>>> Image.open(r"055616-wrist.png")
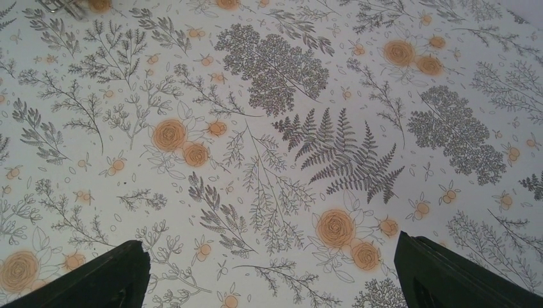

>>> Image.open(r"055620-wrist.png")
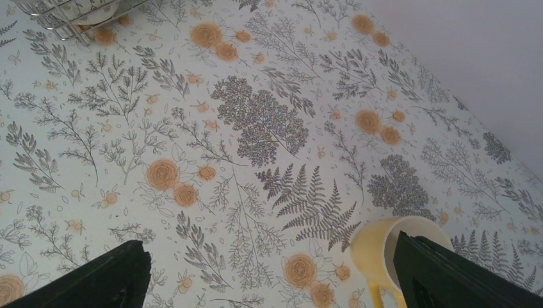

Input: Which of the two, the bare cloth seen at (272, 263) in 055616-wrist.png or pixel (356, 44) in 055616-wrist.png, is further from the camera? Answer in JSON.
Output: {"answer": "pixel (356, 44) in 055616-wrist.png"}
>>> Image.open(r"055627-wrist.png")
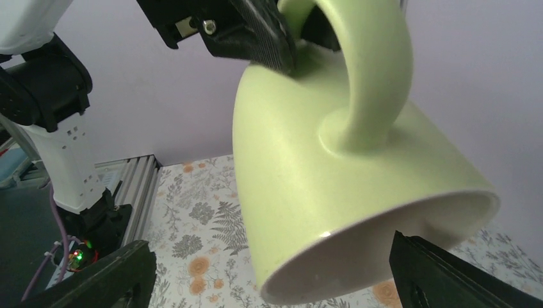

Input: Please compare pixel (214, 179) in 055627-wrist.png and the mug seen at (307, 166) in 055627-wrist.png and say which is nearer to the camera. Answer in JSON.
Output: {"answer": "mug seen at (307, 166) in 055627-wrist.png"}
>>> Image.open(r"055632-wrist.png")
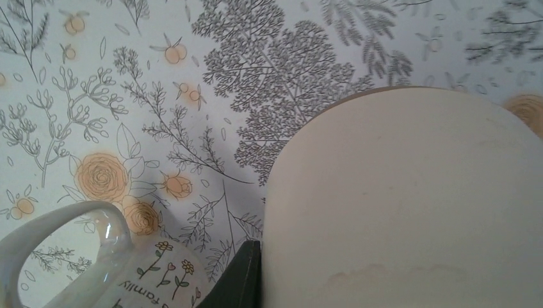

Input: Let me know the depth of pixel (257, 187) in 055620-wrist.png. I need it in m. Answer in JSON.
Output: {"answer_m": 0.368}
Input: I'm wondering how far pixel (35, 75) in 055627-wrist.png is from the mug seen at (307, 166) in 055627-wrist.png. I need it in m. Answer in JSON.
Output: {"answer_m": 0.381}
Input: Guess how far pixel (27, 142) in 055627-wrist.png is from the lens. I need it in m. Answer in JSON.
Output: {"answer_m": 0.757}
